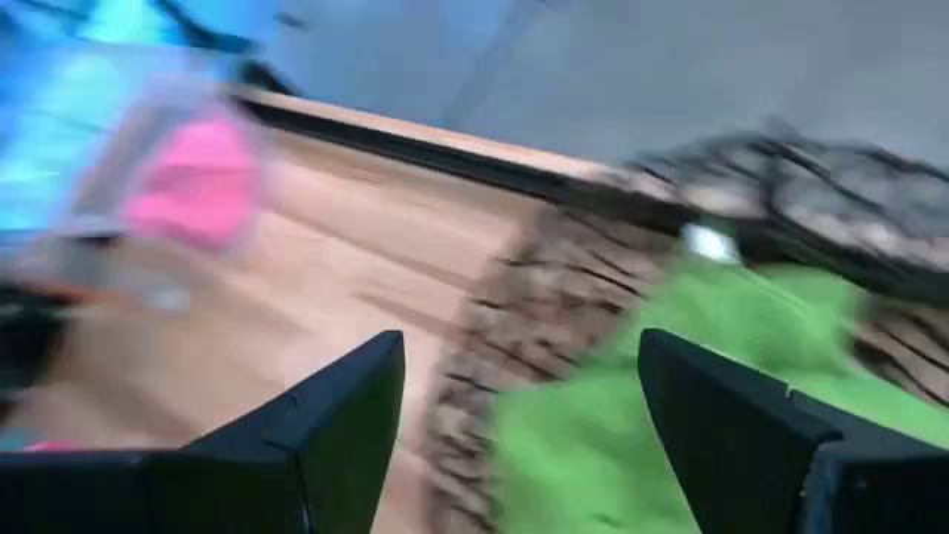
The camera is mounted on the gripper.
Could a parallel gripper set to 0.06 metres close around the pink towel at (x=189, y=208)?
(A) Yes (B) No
B
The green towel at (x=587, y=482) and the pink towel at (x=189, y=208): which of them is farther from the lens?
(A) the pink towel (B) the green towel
A
